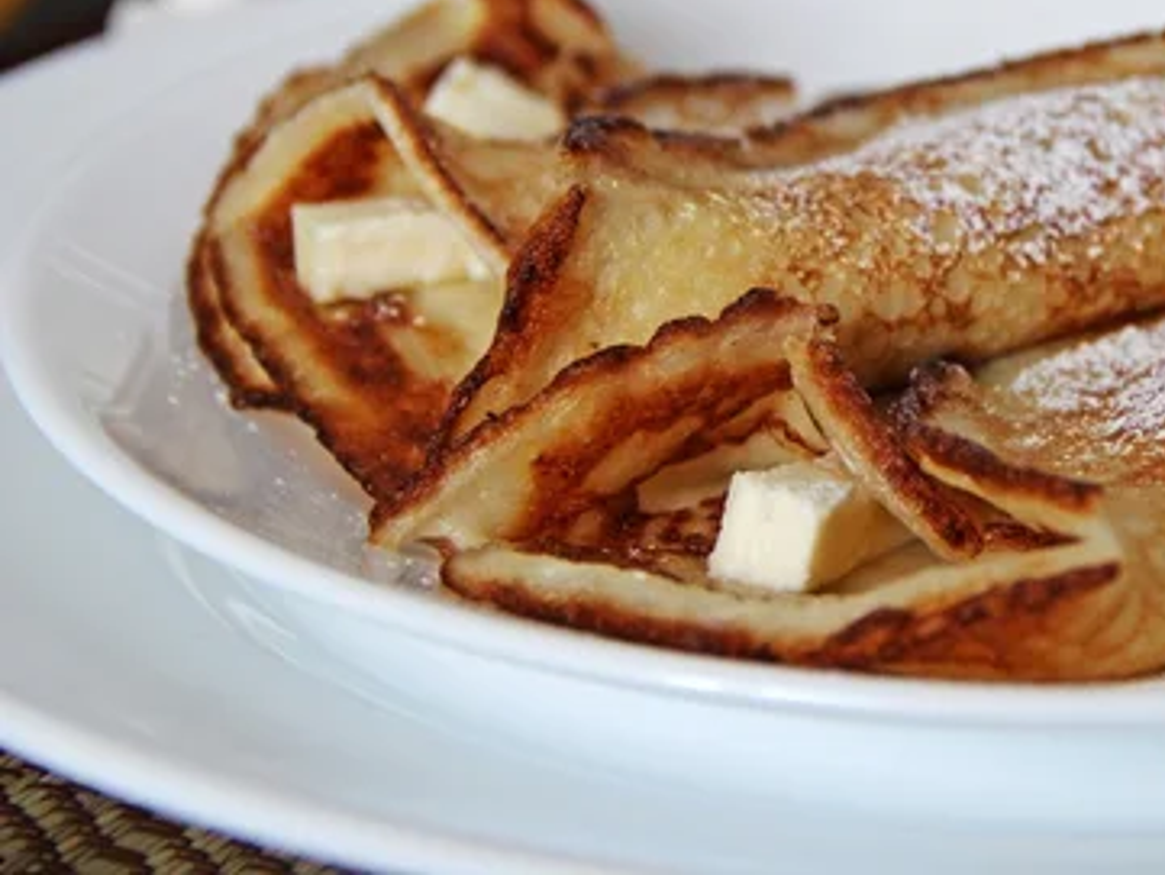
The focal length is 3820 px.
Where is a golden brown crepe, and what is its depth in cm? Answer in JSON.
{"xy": [1076, 450], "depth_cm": 41.4}
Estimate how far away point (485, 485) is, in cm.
39.7
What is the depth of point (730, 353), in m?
0.403
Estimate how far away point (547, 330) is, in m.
0.413
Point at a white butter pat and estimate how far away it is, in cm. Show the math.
Pixel: (798, 527)
Opposite edges: (721, 537), (898, 521)
Apparent size = √((898 - 721)² + (537 - 521)²) = 178 px
Actual size ≈ 1.8 cm
Distance from the camera = focal length × actual size / apparent size = 3820 × 1.8 / 178 = 38.6 cm
